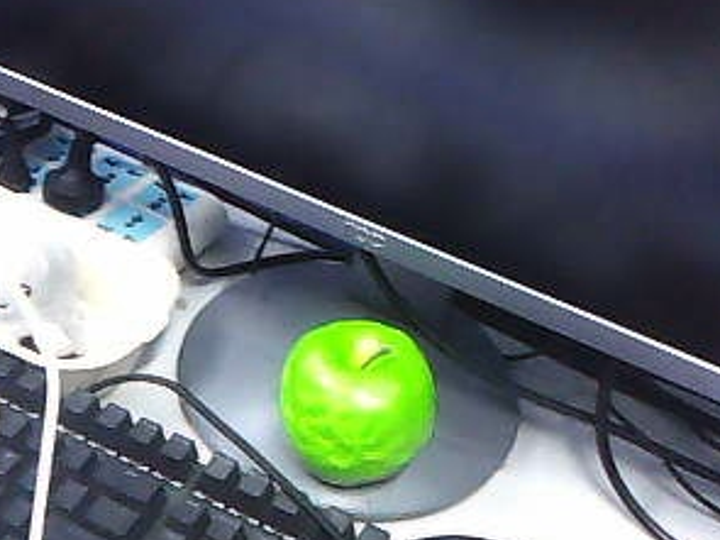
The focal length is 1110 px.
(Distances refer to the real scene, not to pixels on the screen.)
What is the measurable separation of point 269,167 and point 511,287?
0.131 m

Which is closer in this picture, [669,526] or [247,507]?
[247,507]

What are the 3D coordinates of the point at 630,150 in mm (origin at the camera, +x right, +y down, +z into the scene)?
(111, -49, 459)

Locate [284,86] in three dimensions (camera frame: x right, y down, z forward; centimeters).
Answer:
(-3.6, -8.6, 51.7)

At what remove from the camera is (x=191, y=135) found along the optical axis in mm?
558

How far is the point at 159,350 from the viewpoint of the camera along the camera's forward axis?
2.130ft

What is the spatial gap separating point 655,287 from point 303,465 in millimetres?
206

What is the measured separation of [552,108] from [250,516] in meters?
0.236

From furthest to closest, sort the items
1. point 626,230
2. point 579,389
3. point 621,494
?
point 579,389 > point 621,494 > point 626,230

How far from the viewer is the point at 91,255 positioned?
651mm

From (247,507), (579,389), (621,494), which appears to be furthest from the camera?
(579,389)

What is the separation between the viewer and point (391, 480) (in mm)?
589

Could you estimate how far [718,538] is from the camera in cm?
61.5

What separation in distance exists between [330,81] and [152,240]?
22.3 cm

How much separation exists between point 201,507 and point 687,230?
24.9cm

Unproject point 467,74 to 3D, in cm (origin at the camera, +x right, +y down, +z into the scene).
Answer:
(4.6, -8.3, 47.2)

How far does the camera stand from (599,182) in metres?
0.472

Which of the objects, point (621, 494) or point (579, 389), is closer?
point (621, 494)

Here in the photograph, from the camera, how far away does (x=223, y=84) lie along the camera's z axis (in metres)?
0.533

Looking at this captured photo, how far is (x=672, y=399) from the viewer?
0.678 m

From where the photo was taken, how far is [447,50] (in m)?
0.470

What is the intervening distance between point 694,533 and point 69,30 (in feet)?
1.388

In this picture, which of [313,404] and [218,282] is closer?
[313,404]
